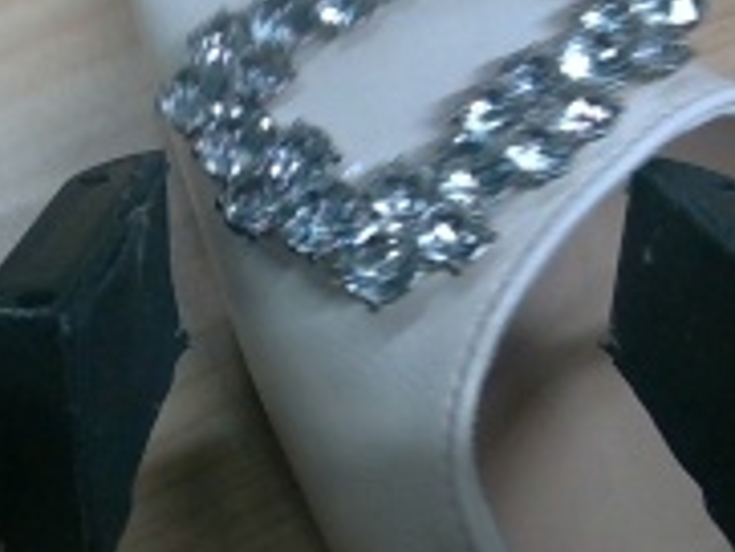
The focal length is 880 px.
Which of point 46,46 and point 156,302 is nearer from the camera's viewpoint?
point 156,302

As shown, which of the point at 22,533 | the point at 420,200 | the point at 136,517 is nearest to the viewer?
the point at 22,533

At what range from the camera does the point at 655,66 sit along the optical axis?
0.10 m

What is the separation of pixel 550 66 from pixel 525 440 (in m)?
0.06

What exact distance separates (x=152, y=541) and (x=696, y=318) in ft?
0.25

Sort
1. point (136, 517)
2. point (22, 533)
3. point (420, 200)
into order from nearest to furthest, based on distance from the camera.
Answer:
point (22, 533)
point (420, 200)
point (136, 517)

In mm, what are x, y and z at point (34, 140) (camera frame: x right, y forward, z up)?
(-50, 129, 21)

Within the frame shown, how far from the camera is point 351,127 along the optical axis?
0.10 m

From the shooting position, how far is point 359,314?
3.89 inches

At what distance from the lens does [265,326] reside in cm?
10.4

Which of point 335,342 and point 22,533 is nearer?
point 22,533

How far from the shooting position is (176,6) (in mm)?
115

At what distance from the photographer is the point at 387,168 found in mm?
98

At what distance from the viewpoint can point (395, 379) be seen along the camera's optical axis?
97 millimetres

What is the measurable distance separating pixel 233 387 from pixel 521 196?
0.170 feet

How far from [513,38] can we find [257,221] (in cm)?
3.7

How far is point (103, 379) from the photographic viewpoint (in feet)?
0.25

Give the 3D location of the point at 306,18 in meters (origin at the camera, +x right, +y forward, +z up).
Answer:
(-0.007, 0.103, 0.031)

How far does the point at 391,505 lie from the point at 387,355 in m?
0.02

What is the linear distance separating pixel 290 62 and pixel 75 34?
51 millimetres

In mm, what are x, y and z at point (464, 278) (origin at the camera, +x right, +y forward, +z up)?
(10, 96, 0)

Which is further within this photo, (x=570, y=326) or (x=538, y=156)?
(x=570, y=326)

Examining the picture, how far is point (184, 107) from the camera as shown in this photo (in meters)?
0.09
